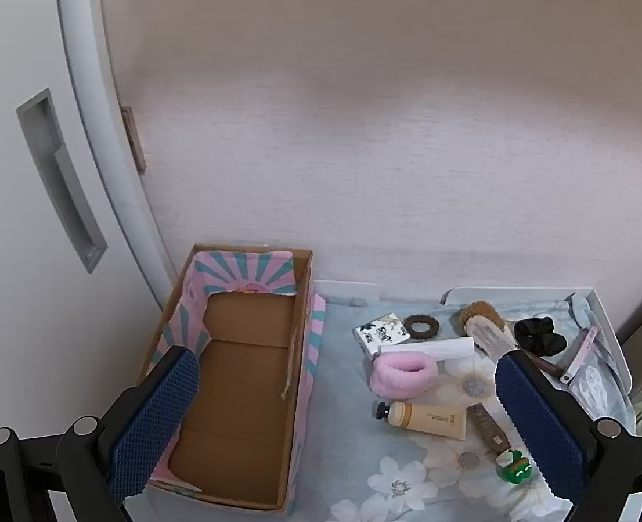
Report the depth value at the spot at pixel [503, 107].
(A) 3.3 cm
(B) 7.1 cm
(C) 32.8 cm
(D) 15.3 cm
(C)

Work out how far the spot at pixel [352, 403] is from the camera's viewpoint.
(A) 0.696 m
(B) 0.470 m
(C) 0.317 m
(B)

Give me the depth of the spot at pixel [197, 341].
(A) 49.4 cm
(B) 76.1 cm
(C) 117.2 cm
(A)

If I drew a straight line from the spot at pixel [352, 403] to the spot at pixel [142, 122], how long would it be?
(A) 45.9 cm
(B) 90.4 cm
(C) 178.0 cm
(A)

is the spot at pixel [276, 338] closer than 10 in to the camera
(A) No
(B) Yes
(A)

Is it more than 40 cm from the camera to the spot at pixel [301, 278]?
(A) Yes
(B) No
(A)

